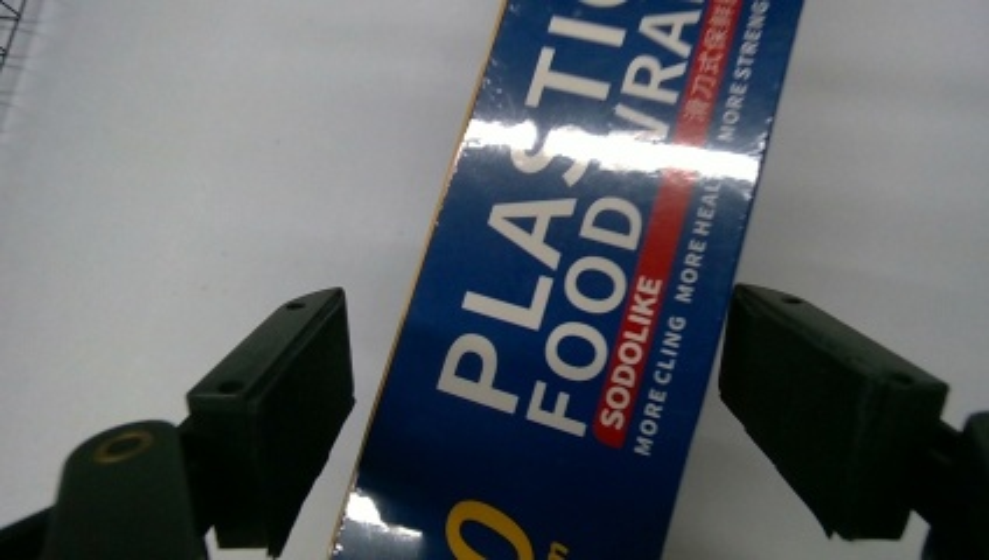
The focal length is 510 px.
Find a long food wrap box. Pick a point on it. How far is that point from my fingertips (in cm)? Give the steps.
Where the fingertips would meet: pixel (533, 309), depth ≈ 11.2 cm
Long food wrap box: pixel (523, 458), depth ≈ 8.0 cm
Ahead = object depth - fingertip depth = 8.0 - 11.2 = -3.2 cm
Right of the fingertips ≈ -0.4 cm
Down from the fingertips ≈ 2.2 cm
Straight-line distance = √(ahead² + right² + down²) = √((-3.2)² + (-0.4)² + 2.2²) = 3.9 cm
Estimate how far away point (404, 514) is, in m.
0.081
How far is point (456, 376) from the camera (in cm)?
8.3
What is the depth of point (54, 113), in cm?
16.5
